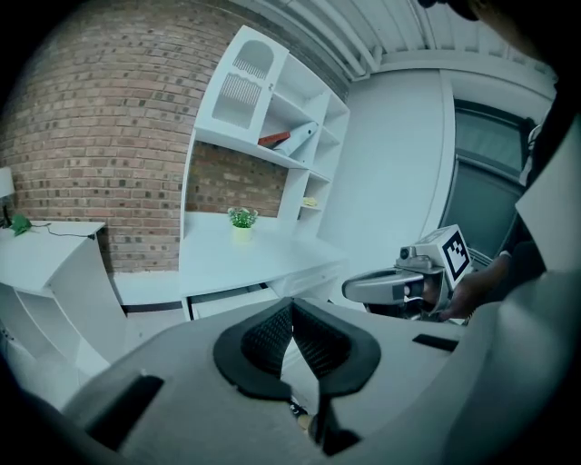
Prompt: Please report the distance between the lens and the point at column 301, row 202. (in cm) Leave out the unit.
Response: 95.8

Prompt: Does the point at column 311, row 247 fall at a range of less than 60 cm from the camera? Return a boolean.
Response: false

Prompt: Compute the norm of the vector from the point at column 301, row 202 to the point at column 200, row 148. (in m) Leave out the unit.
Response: 0.760

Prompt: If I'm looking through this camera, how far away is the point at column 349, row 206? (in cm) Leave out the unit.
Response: 126.0

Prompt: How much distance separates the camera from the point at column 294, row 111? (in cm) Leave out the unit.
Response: 69.5

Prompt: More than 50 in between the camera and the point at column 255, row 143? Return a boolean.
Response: false

